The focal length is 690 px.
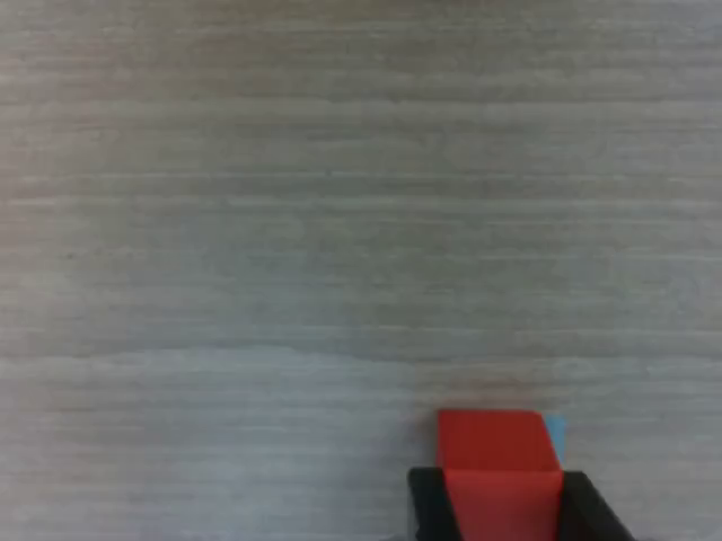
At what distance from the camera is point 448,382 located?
0.557 feet

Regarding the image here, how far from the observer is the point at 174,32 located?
0.144 meters

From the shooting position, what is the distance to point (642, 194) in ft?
0.494

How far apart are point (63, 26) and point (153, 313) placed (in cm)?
6.6

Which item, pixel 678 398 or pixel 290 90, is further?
pixel 678 398

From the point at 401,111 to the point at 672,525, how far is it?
5.05 inches

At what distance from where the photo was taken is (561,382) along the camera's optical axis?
0.168 meters

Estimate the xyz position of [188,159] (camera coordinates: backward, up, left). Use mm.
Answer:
(-153, 25, 38)

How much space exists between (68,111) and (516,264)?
10.5 cm

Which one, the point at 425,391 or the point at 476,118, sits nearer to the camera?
the point at 476,118

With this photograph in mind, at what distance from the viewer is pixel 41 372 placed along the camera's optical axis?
175 mm

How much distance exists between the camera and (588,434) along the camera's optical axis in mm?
172

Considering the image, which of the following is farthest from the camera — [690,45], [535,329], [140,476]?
[140,476]

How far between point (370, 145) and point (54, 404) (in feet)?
0.345

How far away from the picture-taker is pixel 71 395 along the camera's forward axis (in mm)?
177

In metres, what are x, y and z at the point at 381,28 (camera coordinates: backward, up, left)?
(-0.141, 0.050, -0.004)

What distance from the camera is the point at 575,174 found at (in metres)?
0.150

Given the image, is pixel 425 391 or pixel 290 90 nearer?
pixel 290 90

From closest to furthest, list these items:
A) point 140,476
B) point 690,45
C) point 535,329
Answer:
1. point 690,45
2. point 535,329
3. point 140,476

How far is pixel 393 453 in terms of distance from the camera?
0.178 m

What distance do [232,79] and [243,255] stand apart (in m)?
0.040

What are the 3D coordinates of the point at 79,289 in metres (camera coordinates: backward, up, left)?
(-0.166, -0.004, 0.067)

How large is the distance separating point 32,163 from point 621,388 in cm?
14.6
